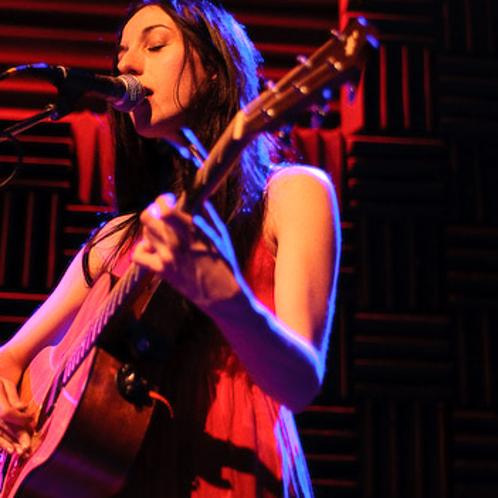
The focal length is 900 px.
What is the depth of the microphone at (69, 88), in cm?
183.4
